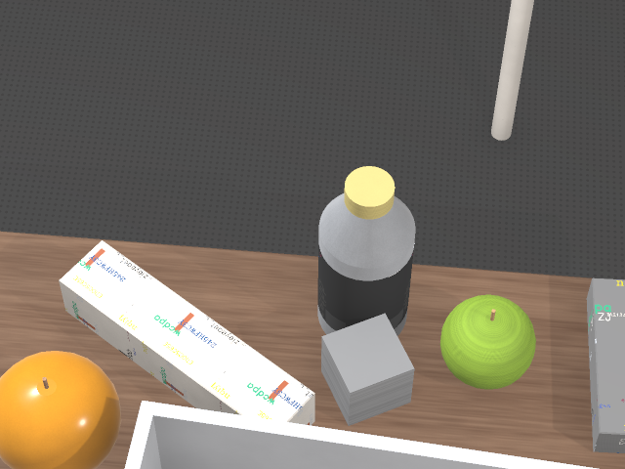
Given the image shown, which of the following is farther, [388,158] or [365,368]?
[388,158]

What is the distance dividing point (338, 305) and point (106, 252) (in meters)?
0.16

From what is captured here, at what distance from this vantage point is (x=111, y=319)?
41.02 inches

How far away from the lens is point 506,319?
1.02 metres

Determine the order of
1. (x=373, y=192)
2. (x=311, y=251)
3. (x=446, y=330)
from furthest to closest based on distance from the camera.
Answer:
(x=311, y=251) → (x=446, y=330) → (x=373, y=192)

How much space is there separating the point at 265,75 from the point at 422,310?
1.28 metres

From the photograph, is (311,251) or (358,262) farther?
(311,251)

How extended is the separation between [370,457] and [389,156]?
1312 millimetres

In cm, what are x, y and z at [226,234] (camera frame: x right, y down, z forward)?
(-11.5, 0.1, 217.4)

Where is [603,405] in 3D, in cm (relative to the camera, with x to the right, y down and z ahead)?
(18.2, 10.7, 102.2)

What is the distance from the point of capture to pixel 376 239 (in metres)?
0.98

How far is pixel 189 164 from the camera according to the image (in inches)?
88.18

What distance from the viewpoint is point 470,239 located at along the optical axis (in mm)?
2172

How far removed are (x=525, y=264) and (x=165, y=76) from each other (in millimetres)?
585

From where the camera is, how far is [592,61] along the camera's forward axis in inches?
92.45

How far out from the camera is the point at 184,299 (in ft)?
3.44

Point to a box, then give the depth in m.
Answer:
[179, 341], 1.032 m

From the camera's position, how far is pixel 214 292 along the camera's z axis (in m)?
1.10
